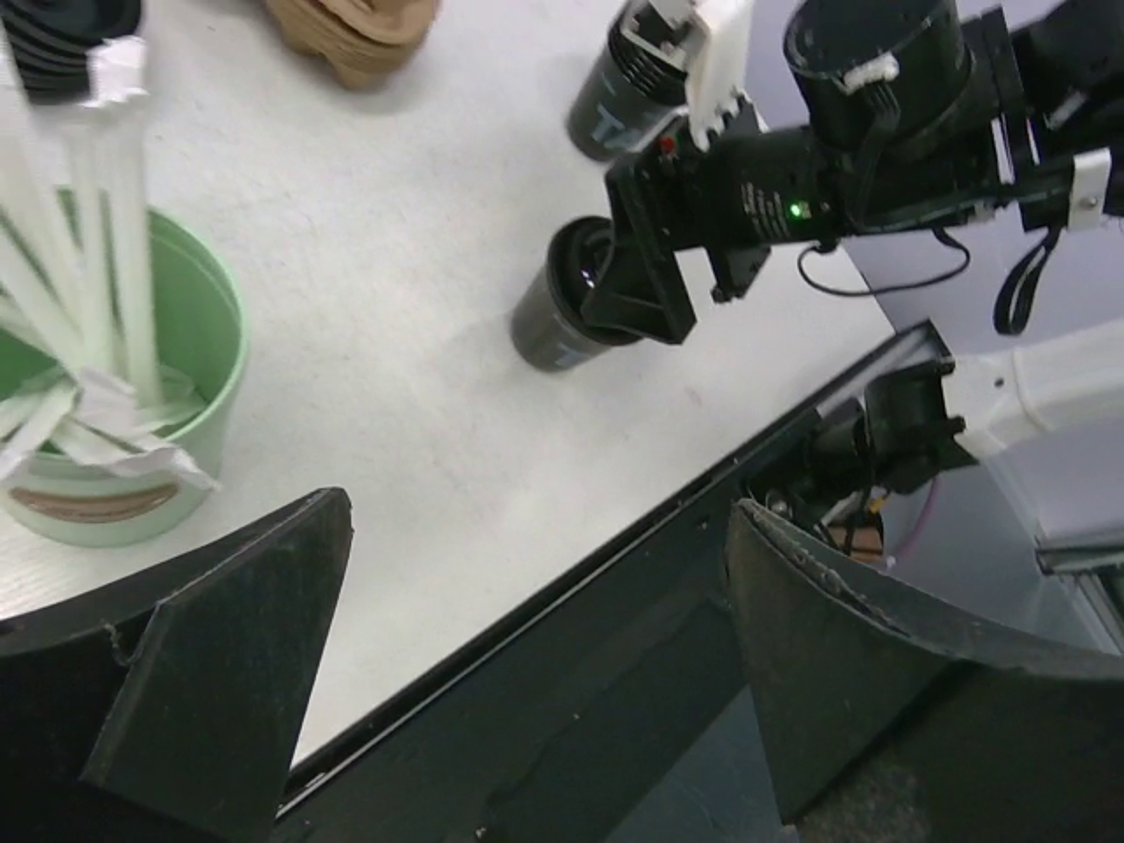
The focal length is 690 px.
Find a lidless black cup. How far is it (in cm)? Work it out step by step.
Position in the image: (552, 338)
Edges: (551, 243), (581, 363)
Size in pixels = sqrt((581 - 551)^2 + (363 - 243)^2) = 124 px
True size ≈ 8.3 cm
Distance = focal length * true size / size in pixels = 690 * 8.3 / 124 = 46.2 cm
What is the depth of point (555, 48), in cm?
64.3
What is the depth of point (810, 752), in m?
0.10
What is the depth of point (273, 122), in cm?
47.4
